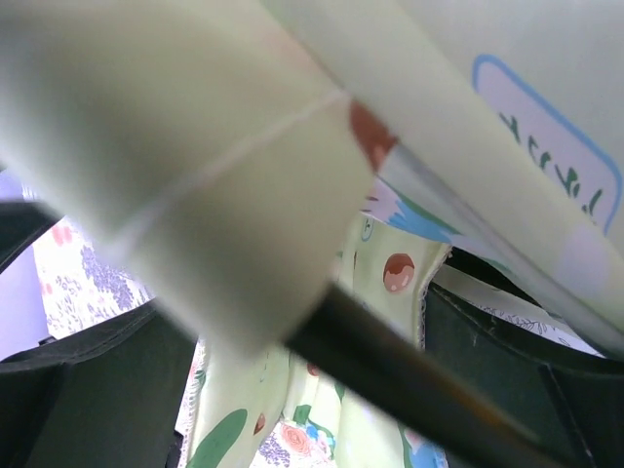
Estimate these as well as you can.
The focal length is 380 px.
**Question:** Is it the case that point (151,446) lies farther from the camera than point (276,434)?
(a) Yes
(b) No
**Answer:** (b)

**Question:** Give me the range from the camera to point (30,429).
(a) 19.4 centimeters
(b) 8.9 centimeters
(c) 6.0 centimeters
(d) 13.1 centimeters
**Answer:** (c)

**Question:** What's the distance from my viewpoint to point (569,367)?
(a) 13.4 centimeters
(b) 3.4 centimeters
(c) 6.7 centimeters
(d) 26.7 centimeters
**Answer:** (c)

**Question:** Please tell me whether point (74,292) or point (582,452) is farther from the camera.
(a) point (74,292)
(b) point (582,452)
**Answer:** (a)

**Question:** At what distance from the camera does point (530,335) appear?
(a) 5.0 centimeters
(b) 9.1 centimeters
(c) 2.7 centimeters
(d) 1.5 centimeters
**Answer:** (b)

